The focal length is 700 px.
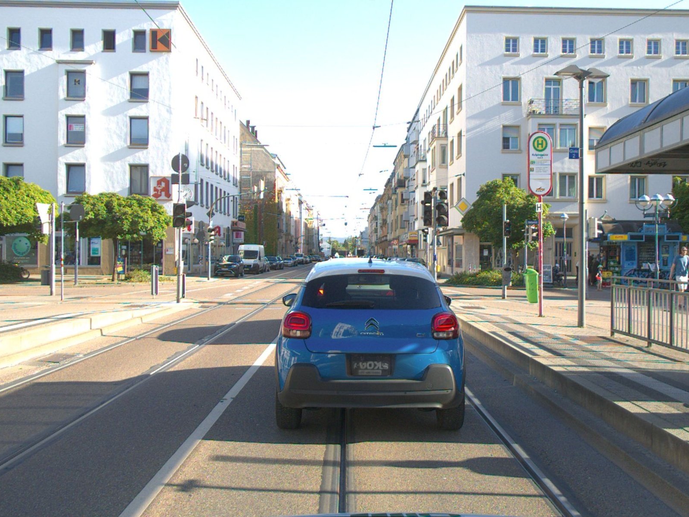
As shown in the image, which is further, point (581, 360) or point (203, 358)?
point (203, 358)

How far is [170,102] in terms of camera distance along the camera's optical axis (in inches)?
1898

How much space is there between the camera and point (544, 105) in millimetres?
47990

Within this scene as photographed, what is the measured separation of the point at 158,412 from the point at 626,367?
5015 millimetres

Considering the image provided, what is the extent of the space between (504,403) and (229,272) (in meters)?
44.8

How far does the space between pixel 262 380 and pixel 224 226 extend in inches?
2068

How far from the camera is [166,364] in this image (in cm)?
1000

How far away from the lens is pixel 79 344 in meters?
12.1

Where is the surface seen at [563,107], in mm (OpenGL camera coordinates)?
(15295, 10084, -48019)

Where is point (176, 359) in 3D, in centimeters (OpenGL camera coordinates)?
(-253, -145, -1059)

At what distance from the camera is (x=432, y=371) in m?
5.72

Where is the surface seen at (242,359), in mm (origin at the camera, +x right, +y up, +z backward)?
(-1497, -1413, -10294)

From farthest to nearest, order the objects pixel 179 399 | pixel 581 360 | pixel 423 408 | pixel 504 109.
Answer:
1. pixel 504 109
2. pixel 581 360
3. pixel 179 399
4. pixel 423 408

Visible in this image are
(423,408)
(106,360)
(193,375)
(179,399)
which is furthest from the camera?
(106,360)

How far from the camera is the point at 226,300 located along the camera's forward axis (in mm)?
24173

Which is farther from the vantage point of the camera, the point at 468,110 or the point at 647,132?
the point at 468,110

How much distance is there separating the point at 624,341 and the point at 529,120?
39654mm

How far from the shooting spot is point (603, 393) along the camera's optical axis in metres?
6.14

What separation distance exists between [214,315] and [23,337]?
312 inches

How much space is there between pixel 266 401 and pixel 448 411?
215 cm

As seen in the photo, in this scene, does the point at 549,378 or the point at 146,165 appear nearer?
the point at 549,378

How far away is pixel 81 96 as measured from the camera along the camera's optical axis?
48.6 metres

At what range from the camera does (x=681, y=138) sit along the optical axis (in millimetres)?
6294
